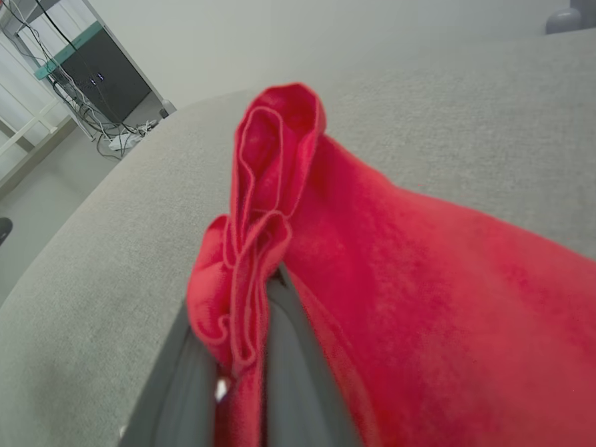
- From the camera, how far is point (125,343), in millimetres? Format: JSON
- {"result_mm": 226}
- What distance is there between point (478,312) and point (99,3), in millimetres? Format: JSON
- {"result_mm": 1063}
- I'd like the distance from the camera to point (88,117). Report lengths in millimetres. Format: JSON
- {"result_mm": 1566}
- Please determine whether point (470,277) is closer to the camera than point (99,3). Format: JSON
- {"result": true}
